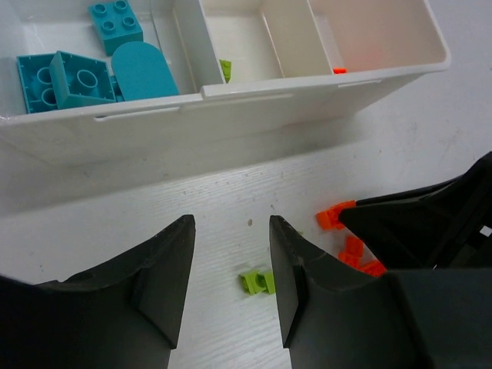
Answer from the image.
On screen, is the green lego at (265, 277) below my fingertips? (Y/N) Y
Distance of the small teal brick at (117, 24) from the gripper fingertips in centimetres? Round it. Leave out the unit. 19
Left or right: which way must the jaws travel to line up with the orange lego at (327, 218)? right
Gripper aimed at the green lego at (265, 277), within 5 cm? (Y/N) N
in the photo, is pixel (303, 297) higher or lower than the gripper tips lower
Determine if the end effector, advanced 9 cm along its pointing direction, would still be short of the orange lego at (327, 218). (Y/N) N
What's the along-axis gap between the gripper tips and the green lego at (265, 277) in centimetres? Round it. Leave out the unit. 1
